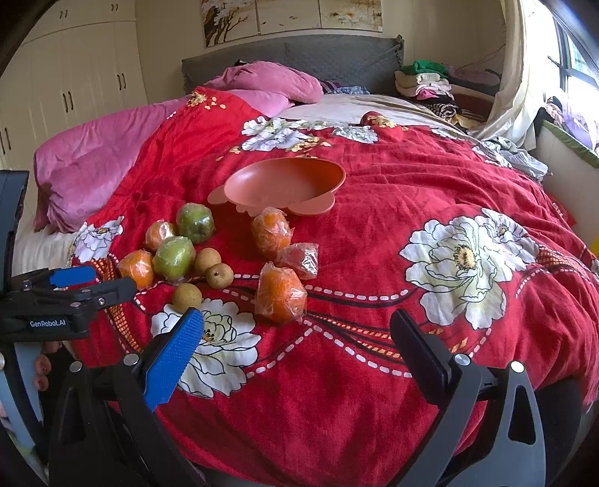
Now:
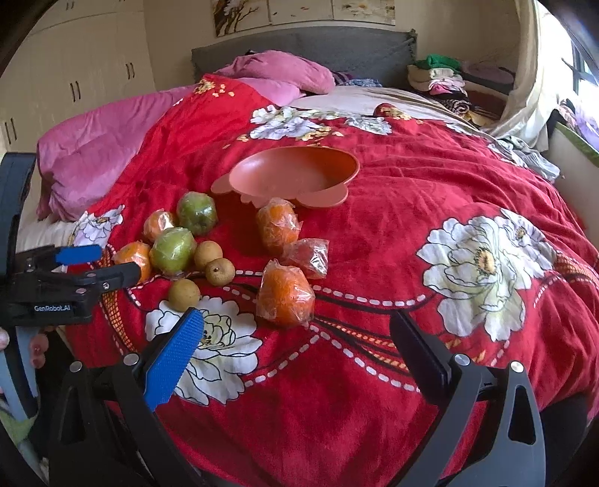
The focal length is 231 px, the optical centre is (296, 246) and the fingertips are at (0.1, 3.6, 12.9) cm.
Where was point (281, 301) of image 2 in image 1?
[277, 298]
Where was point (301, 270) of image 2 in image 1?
[293, 271]
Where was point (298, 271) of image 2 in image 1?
[291, 272]
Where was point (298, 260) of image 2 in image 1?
[291, 263]
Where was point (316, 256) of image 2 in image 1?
[307, 259]
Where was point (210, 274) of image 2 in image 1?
[210, 278]
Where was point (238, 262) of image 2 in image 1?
[236, 267]
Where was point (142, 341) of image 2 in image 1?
[147, 342]
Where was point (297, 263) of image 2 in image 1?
[290, 265]
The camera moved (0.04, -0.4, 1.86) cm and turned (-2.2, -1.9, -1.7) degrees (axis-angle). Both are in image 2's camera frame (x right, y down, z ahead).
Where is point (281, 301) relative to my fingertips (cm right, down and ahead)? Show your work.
Same point in image 1: (277, 298)
Lens distortion: small
With the camera's turn undone = (277, 298) rotated by (2.2, 1.9, 1.7) degrees = (283, 288)
Parallax in y = 288 − 301 = -13 px
Pixels from centre = 288 − 246 = 42 px
Depth = (focal length × move down − pixels from centre × move ahead) ÷ parallax = (231 × (-0.4) − 42 × 1.86) ÷ (-13) = (-92.4 − 78.12) ÷ (-13) = -170.52 ÷ (-13) = 13.1 cm
Right of the camera = (x − centre x) × depth ÷ focal length = (281 − 296) × 13.1 ÷ 231 = -0.9 cm
Down from the camera = (y − centre y) × depth ÷ focal length = (301 − 246) × 13.1 ÷ 231 = 3.1 cm
From the fingertips = (right, down, depth) − fingertips = (-0.9, 3.1, 13.1) − (0.1, 3.6, 12.9) = (-1.0, -0.5, 0.2) cm
Between the fingers? yes
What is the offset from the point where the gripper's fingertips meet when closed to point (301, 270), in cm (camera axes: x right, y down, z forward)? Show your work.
Same point in image 1: (293, 271)
Lens distortion: small
With the camera's turn undone = (293, 271) rotated by (2.2, 1.9, 1.7) degrees = (300, 262)
Parallax in y = 262 − 270 = -8 px, too small to triangulate
Depth ≈ 15.3 cm
Right of the camera = (x − centre x) × depth ÷ focal length = (301 − 296) × 15.3 ÷ 231 = 0.3 cm
Down from the camera = (y − centre y) × depth ÷ focal length = (270 − 246) × 15.3 ÷ 231 = 1.6 cm
From the fingertips = (right, down, depth) − fingertips = (0.3, 1.6, 15.3) − (0.1, 3.6, 12.9) = (0.2, -2.0, 2.4) cm
Between the fingers? no
